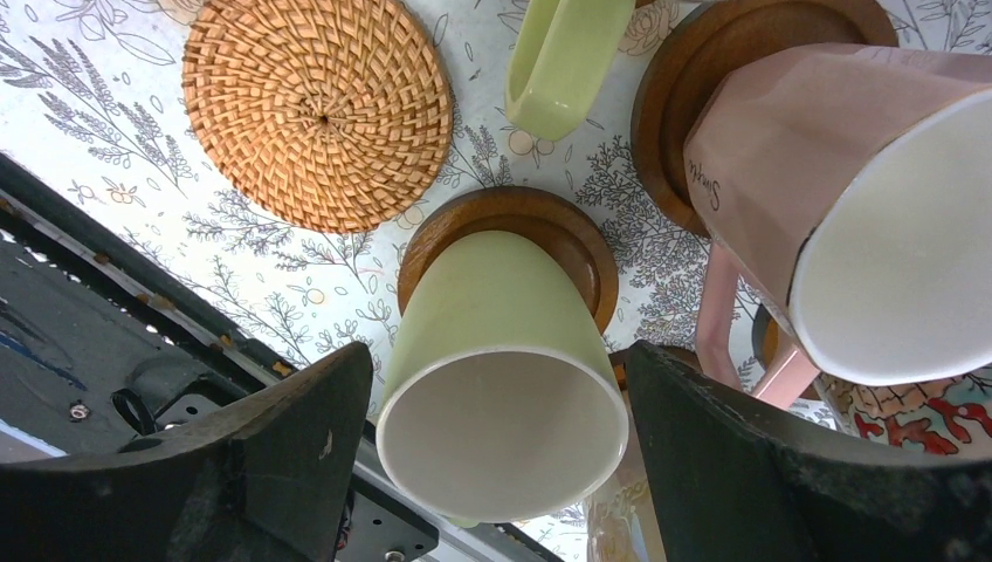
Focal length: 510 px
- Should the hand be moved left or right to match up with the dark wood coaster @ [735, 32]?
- Right
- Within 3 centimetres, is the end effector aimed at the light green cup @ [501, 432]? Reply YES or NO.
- NO
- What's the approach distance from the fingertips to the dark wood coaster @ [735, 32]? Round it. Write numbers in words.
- Twelve centimetres
